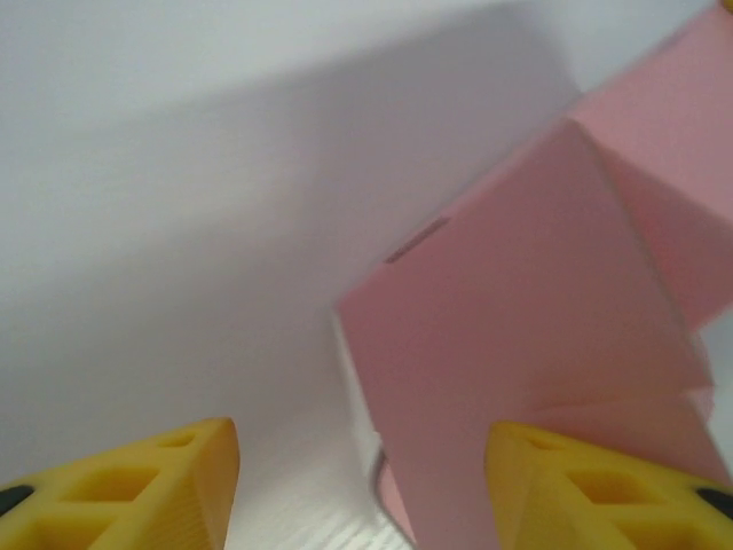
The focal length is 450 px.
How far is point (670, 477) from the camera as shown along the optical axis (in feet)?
0.222

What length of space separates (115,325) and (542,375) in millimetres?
114

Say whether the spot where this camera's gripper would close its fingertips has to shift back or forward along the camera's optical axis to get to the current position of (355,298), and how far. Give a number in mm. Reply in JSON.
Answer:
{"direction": "forward", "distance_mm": 53}

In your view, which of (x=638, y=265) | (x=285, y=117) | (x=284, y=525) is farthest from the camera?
(x=285, y=117)

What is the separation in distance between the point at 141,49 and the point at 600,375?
173 millimetres

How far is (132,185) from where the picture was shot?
142mm

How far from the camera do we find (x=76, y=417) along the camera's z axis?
0.385 feet

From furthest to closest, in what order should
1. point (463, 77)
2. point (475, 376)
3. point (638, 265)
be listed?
point (463, 77) > point (475, 376) > point (638, 265)

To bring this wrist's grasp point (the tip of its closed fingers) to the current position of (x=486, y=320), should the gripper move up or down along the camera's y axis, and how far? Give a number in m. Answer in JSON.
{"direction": "up", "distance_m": 0.024}

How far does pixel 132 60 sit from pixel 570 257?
155 mm

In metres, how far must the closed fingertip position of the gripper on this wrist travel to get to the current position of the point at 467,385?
0.029

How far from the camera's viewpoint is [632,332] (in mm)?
79

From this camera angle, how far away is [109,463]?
0.233 feet

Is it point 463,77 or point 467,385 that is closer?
point 467,385

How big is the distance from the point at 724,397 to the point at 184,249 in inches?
11.71

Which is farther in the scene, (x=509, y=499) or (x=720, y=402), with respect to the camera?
(x=720, y=402)

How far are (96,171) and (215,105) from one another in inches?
1.94

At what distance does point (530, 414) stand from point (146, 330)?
107 millimetres

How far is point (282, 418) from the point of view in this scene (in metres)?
0.143

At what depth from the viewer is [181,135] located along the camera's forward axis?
15.5 centimetres

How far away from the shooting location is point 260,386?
0.143m

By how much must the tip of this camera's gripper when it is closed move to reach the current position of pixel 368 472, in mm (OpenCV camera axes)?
(0, 32, 59)

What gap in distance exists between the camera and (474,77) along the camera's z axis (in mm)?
249

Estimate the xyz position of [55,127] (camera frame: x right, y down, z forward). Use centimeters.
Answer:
(-9.4, -4.5, 13.6)

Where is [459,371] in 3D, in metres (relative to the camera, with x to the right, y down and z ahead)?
(0.024, 0.024, 0.111)

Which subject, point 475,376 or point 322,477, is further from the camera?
point 322,477

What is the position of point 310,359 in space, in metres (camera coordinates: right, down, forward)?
(-0.018, 0.029, 0.154)
